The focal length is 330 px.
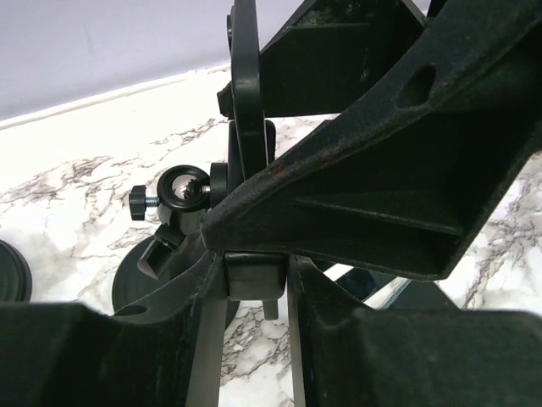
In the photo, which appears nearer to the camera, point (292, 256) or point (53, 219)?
point (292, 256)

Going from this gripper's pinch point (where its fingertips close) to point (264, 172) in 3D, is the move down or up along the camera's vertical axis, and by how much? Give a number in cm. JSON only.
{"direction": "up", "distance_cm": 2.9}

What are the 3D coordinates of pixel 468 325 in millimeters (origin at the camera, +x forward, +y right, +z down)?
(33, 20, 12)

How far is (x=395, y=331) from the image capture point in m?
0.03

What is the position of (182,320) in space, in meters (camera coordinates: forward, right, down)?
(0.067, -0.018, 0.023)

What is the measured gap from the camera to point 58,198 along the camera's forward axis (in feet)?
1.05

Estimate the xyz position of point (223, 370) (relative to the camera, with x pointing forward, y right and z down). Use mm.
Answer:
(290, -43, 143)

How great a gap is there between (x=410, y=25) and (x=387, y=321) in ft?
0.42

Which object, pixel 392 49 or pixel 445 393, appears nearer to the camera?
pixel 445 393

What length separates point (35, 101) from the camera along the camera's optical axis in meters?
0.35

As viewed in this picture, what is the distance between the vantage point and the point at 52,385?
0.03 metres

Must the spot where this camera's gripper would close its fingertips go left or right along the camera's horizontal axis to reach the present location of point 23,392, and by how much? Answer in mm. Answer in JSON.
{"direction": "left", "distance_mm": 16}

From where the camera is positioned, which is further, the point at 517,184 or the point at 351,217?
the point at 517,184

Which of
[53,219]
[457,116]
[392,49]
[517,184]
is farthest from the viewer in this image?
[517,184]

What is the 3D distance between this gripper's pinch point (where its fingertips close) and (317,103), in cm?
7.7

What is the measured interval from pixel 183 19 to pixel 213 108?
0.10 m

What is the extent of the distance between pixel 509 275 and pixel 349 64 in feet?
1.26

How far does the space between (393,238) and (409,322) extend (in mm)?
81

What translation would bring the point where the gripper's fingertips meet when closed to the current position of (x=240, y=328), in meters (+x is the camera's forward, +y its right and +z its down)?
(0.158, -0.024, 0.094)

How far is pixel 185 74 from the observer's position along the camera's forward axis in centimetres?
42.1

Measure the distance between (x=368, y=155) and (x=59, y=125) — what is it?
0.38m

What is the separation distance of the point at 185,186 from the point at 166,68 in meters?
0.31

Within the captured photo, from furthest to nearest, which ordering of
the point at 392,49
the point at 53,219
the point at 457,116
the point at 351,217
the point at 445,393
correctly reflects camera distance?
the point at 53,219 → the point at 392,49 → the point at 351,217 → the point at 457,116 → the point at 445,393

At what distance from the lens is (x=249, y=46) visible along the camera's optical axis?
86mm

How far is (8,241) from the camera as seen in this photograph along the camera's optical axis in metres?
0.29

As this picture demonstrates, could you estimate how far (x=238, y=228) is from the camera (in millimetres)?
107

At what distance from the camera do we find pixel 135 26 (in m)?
0.34
